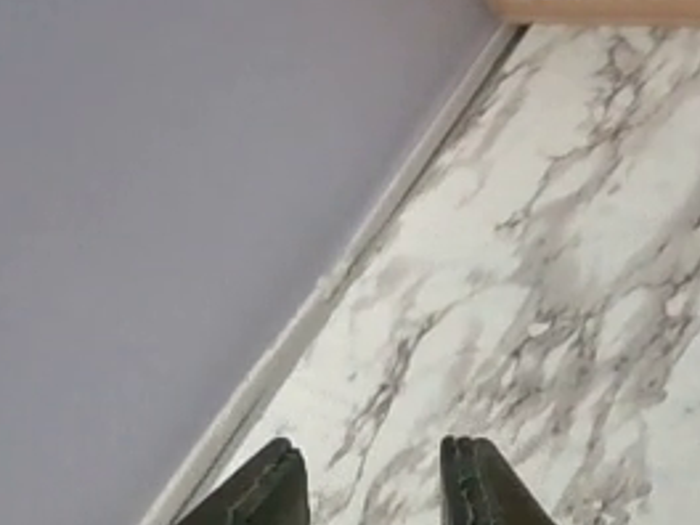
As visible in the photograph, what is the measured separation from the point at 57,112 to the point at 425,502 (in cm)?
27.0

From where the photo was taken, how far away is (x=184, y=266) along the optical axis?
1.984 feet

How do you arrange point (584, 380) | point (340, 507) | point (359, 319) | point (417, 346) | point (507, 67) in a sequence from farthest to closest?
point (507, 67)
point (359, 319)
point (417, 346)
point (340, 507)
point (584, 380)

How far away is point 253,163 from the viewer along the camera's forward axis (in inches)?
24.47

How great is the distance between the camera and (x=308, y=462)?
562 millimetres

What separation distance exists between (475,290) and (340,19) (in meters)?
0.191

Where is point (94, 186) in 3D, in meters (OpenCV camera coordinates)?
(-0.134, -0.039, 0.563)

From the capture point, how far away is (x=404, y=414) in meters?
0.543

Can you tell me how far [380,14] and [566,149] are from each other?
151mm

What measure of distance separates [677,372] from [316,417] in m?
0.208

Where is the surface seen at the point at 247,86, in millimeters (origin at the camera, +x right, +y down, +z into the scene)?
(-57, -100, 609)

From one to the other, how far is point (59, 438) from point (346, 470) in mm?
161

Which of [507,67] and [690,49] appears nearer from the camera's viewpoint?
[690,49]

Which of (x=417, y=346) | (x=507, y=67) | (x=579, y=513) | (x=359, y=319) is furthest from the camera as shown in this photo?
(x=507, y=67)

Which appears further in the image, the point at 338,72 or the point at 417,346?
the point at 338,72

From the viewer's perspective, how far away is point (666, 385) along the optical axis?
18.08 inches

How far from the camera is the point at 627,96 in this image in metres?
0.593

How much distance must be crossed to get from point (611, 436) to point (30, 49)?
336 millimetres

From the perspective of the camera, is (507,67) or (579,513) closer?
(579,513)

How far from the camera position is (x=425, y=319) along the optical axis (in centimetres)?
57.8

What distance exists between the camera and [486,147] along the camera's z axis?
63.8cm

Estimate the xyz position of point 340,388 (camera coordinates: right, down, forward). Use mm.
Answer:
(-4, 71, 582)

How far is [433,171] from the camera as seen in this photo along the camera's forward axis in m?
0.653
